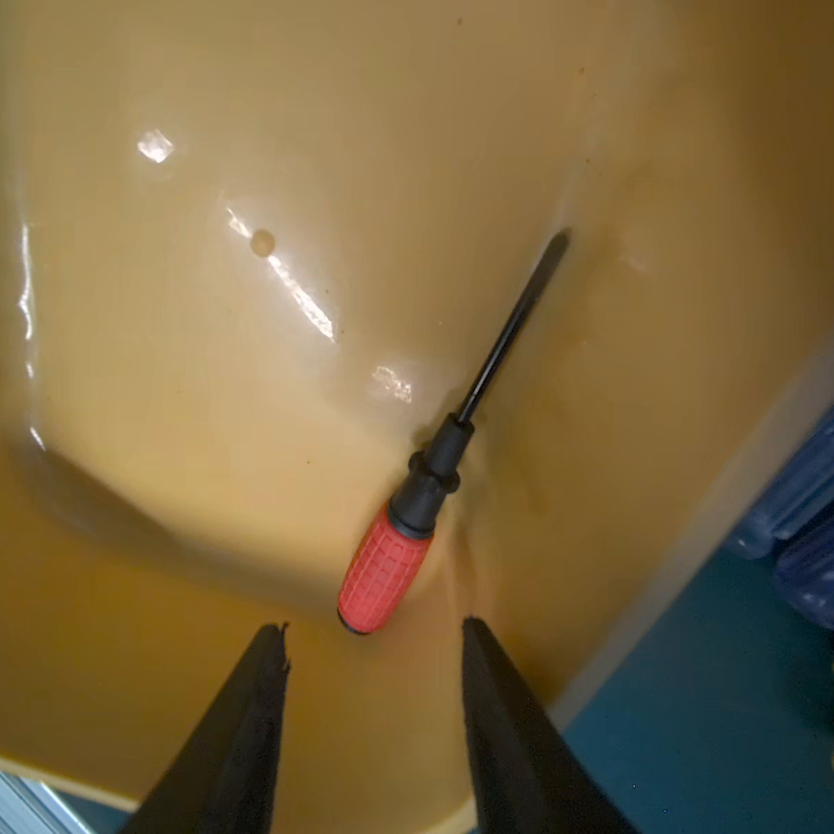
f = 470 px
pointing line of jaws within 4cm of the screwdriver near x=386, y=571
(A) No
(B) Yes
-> B
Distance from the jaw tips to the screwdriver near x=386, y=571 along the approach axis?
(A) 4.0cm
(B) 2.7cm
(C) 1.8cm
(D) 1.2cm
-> A
